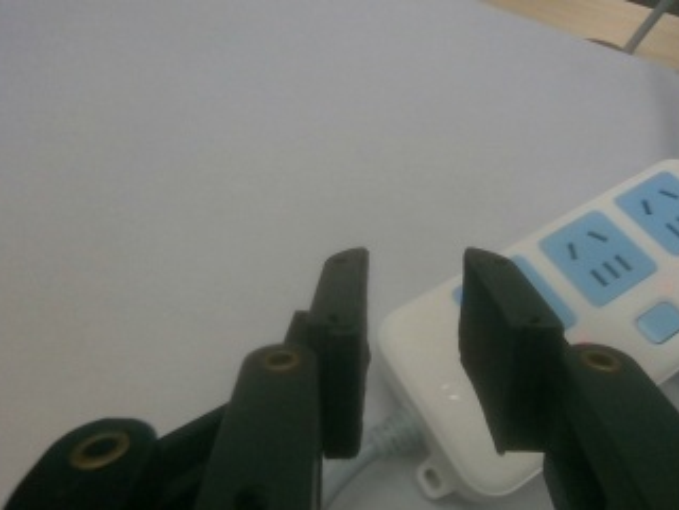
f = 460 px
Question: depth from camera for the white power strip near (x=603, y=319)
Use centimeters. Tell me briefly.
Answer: Depth: 15.9 cm.

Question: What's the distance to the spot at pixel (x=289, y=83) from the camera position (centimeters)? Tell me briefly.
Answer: About 28.3 cm.

